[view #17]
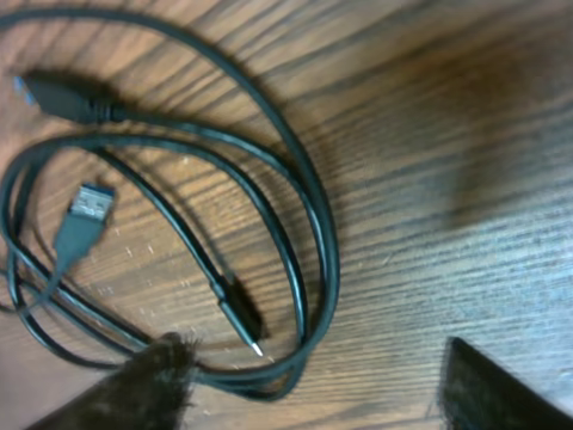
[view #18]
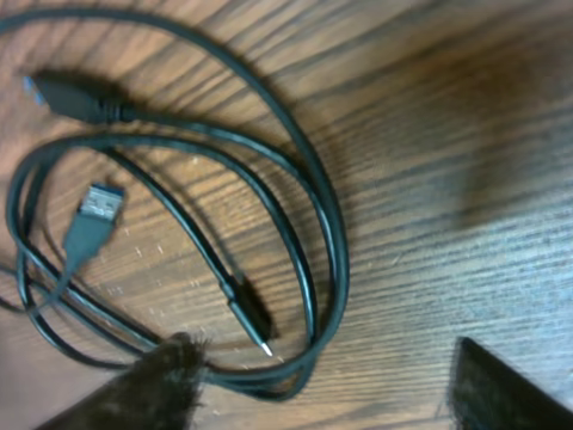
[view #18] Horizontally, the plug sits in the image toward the left.
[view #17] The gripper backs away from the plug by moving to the right.
